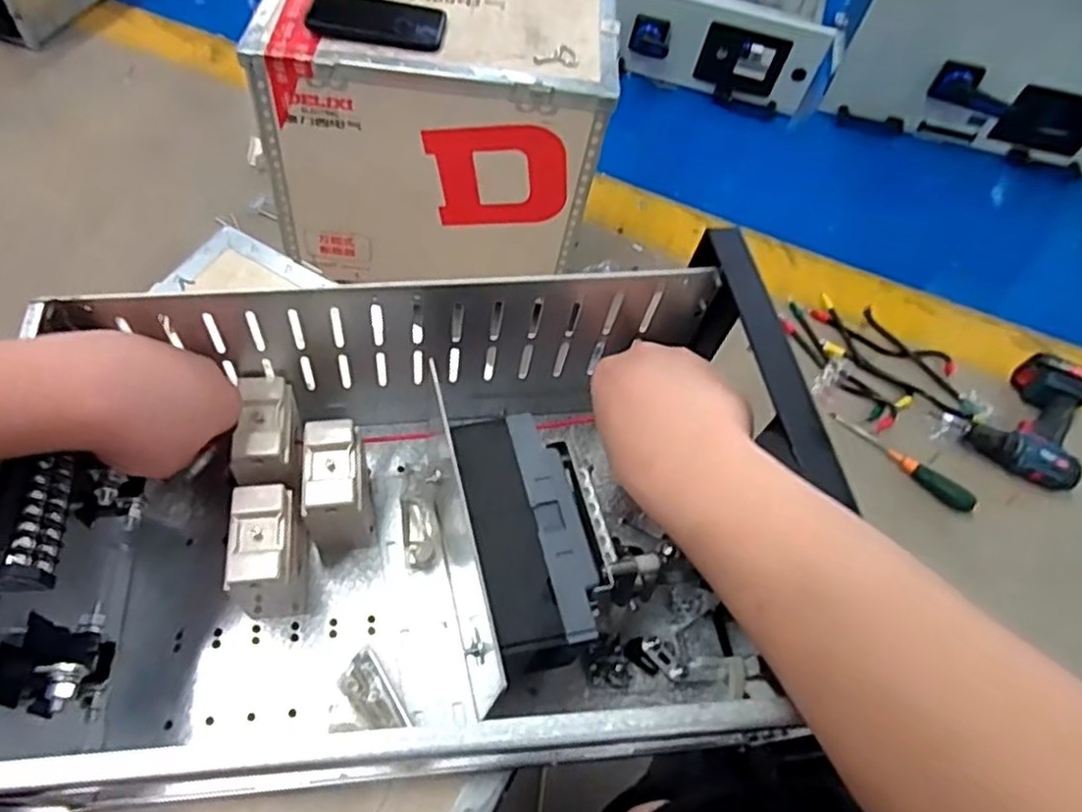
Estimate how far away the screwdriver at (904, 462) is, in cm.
105.6
